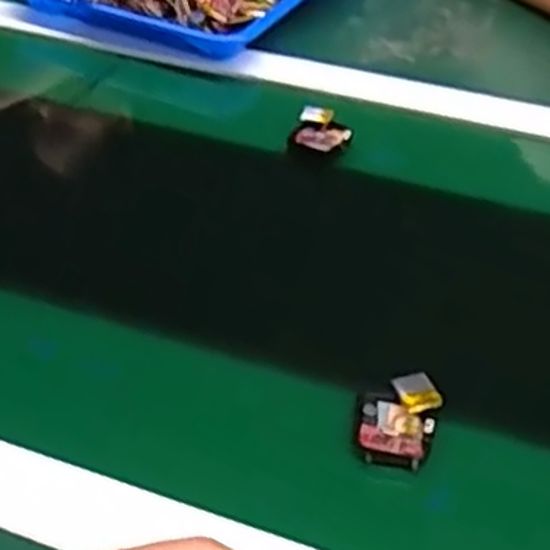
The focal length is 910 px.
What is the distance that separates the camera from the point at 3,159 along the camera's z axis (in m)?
1.357

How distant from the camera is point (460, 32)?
0.795 meters

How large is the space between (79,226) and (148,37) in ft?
2.498

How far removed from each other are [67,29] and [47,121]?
1.927 ft

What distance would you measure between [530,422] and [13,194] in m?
0.830

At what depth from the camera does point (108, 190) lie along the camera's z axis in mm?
1447

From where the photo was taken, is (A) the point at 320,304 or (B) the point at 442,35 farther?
(A) the point at 320,304

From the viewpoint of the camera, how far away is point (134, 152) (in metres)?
1.417

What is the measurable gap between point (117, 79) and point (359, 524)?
0.454 meters

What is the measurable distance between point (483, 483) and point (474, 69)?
451 mm

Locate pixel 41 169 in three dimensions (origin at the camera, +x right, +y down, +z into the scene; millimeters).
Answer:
(-361, -163, 1391)

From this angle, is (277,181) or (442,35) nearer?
(442,35)

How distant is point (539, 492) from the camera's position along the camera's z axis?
1.416ft

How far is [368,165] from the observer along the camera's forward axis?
646mm

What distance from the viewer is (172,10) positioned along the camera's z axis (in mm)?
736

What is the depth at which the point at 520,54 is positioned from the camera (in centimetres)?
78.5

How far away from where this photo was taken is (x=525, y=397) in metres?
1.039

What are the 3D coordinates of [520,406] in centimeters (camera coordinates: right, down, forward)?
(27.9, 15.0, 104.8)

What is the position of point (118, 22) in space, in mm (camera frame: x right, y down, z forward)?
(-130, -210, 747)

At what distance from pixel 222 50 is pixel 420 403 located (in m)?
0.386
